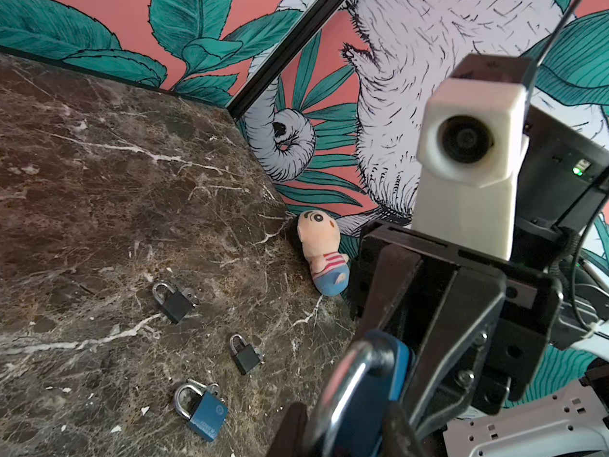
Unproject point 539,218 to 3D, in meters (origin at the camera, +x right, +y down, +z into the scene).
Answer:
(0.146, -0.006, 0.186)

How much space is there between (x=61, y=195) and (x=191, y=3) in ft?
1.251

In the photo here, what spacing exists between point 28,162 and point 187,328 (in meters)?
0.248

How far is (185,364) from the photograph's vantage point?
40.1 cm

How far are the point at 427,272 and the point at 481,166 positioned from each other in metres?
0.053

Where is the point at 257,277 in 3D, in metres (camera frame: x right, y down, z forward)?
(-0.078, 0.078, 0.574)

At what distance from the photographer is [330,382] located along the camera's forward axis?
8.1cm

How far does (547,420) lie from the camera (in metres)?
0.357

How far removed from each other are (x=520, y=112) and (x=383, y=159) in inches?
25.26

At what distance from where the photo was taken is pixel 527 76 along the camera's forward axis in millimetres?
114

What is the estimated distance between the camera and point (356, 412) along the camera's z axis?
0.087 meters

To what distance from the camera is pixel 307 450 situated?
7.4 cm

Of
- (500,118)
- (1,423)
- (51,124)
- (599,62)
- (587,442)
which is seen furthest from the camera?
(599,62)

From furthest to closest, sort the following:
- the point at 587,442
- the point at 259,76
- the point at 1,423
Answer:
the point at 259,76, the point at 587,442, the point at 1,423

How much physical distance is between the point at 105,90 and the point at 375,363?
2.021 ft

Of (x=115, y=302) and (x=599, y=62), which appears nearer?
(x=115, y=302)

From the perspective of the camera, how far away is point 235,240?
1.917 feet

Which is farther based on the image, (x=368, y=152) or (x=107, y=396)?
(x=368, y=152)

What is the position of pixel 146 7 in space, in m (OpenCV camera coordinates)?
(-0.248, -0.330, 0.557)

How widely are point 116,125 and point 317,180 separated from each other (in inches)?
16.76

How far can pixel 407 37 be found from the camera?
26.51 inches

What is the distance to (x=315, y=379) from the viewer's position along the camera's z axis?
0.540 metres

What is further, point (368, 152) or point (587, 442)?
point (368, 152)
